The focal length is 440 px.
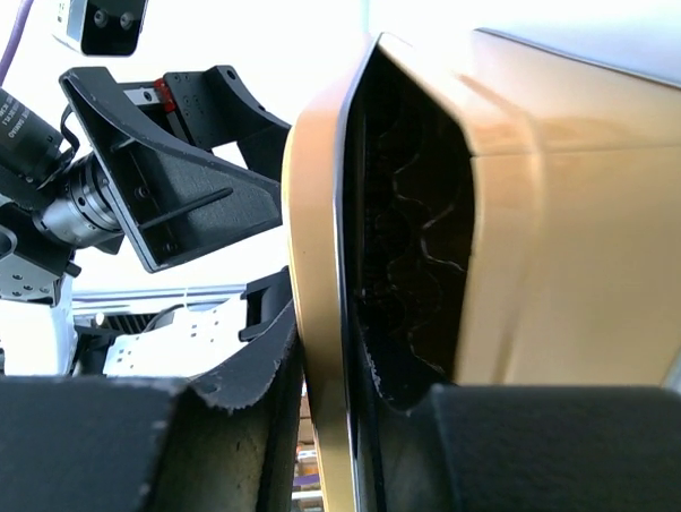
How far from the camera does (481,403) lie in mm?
33

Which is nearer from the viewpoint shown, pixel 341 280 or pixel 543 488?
pixel 543 488

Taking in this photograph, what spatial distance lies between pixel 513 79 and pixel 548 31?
2.15 inches

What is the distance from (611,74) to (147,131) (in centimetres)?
18.4

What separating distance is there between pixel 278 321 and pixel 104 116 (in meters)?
0.142

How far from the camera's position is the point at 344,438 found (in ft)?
0.370

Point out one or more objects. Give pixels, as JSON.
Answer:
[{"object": "chocolate", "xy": [406, 227]}]

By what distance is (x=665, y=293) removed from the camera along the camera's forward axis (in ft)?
0.308

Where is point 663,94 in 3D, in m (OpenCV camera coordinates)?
(0.073, -0.036, 0.100)

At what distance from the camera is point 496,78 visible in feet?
0.405

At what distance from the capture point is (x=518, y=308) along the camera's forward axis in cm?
9.2

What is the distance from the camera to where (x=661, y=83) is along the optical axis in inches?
4.31

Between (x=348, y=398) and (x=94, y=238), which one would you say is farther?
(x=94, y=238)

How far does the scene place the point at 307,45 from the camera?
587 millimetres

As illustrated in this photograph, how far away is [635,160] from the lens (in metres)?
0.082

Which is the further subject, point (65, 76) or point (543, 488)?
point (65, 76)

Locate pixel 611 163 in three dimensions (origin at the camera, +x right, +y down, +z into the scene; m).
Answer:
(0.050, -0.017, 0.082)

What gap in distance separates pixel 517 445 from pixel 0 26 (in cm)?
73.5
